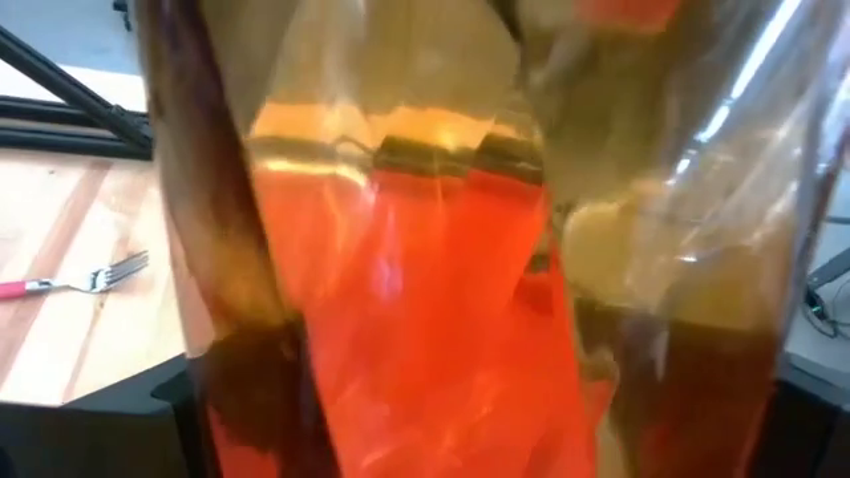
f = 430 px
How far do the fingertips need to slide left or right to match up with the fork at (101, 279)?
[A] right: 33 centimeters [B] left: 33 centimeters
[B] left: 33 centimeters

Along the approach vector, what's the offset from the TCP to the fork at (101, 279)?
[A] 28 centimeters [B] 14 centimeters [C] 55 centimeters
[A] 28 centimeters

